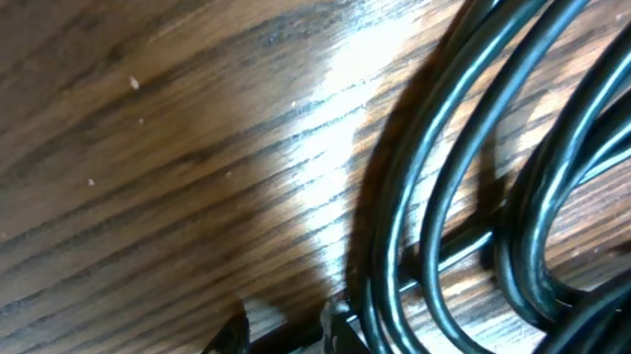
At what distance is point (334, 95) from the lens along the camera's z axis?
0.073m

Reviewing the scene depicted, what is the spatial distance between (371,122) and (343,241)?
0.027 m

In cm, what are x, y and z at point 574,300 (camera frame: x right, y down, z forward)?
(6.4, 3.1, 10.5)

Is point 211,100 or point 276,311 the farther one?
point 276,311

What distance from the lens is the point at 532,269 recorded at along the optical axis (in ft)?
0.303

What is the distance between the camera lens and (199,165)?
7.3 centimetres

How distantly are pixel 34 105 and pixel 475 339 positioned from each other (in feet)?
0.391

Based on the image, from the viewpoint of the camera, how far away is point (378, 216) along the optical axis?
8.4 centimetres

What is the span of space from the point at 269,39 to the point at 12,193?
0.051 metres

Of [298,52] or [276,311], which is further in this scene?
[276,311]

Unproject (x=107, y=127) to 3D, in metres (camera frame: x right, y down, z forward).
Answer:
(-0.034, -0.008, 0.066)

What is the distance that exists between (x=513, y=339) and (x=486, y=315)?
0.69 inches

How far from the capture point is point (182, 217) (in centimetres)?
7.7

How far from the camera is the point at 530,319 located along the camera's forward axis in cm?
10.4

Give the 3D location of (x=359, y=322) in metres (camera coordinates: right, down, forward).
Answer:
(0.010, 0.035, 0.098)

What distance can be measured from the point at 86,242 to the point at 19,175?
0.017 meters

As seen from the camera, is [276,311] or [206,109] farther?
[276,311]

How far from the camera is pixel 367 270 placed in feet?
0.302

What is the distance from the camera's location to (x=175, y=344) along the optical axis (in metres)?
0.091

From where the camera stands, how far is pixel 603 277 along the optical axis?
11.7 centimetres
